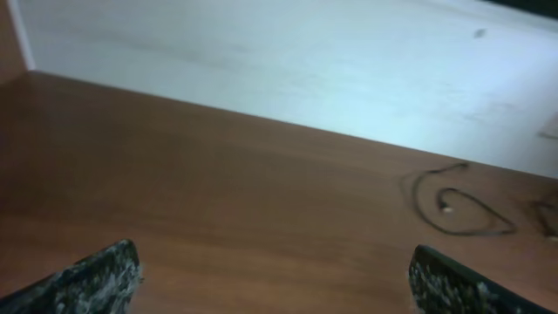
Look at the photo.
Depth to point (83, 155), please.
51.6cm

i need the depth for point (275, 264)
43.9cm

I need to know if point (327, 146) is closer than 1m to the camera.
Yes

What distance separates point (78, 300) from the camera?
6.6cm

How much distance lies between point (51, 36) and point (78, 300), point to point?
82.0cm

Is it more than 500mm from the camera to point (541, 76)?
Yes

